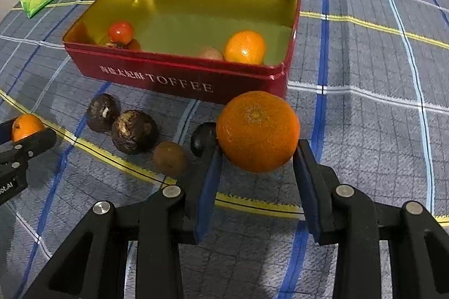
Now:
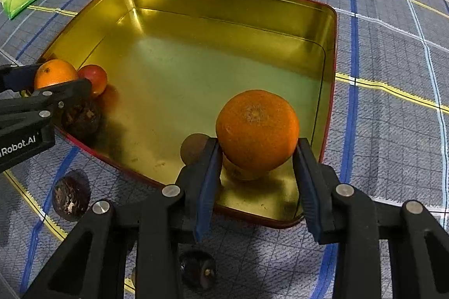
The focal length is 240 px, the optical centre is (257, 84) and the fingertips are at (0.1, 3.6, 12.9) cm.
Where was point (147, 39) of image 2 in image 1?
[158, 13]
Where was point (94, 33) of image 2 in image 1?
[112, 13]
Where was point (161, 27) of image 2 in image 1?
[170, 2]
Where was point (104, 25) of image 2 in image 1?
[121, 6]
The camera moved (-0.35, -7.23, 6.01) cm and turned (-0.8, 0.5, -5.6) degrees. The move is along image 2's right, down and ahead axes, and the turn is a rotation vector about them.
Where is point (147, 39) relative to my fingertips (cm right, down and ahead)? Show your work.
In image 1: (158, 13)
Lens distortion: too large to triangulate
Estimated depth ≈ 22.6 cm
Right of the camera ≈ -11.3 cm
Down from the camera ≈ -4.6 cm
From the fingertips = (right, down, depth) − fingertips = (-11.3, -4.6, 22.6) − (0.1, 3.6, 12.9) = (-11.4, -8.2, 9.7) cm
Between the fingers? no
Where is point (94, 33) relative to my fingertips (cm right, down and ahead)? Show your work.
In image 1: (112, 13)
Lens distortion: too large to triangulate
Estimated depth ≈ 20.8 cm
Right of the camera ≈ -17.4 cm
Down from the camera ≈ -5.4 cm
From the fingertips = (right, down, depth) − fingertips = (-17.4, -5.4, 20.8) − (0.1, 3.6, 12.9) = (-17.5, -9.0, 7.9) cm
Between the fingers? no
